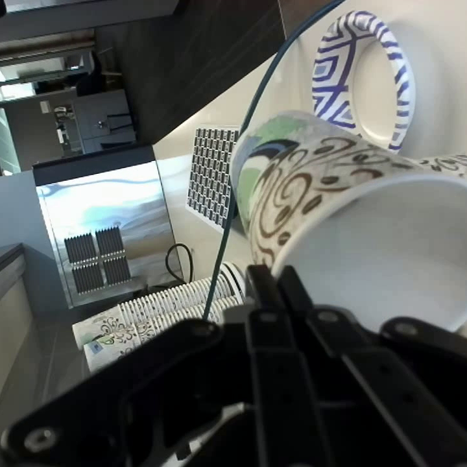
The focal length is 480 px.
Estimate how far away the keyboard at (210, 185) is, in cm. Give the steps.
Real size ≈ 20.5 cm
Edge pixels: (206, 222), (217, 126)
Size in pixels = √((217 - 206)² + (222 - 126)²) = 97 px
Depth = focal length × real size / size in pixels = 480 × 20.5 / 97 = 101.4 cm
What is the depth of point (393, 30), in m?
0.43
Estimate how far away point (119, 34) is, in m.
6.56
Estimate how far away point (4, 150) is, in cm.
641.9
